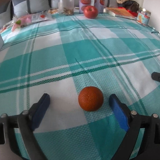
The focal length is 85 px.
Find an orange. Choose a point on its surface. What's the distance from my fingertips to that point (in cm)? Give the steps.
Where the fingertips would meet: at (78, 94), depth ~ 13.1 cm
Orange: at (90, 99), depth ~ 9.2 cm
Forward = object depth - fingertip depth = 9.2 - 13.1 = -3.9 cm
Right of the fingertips ~ 1.4 cm
Down from the fingertips ~ -0.5 cm
Total distance = sqrt(forward**2 + right**2 + down**2) = sqrt((-3.9)**2 + 1.4**2 + (-0.5)**2) = 4.2 cm
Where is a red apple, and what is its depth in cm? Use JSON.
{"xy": [90, 11], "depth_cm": 29.7}
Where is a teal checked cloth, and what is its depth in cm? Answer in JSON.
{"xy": [80, 52], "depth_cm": 17.4}
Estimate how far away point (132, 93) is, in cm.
11.5
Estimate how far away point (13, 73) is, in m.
0.140
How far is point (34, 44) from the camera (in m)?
0.199
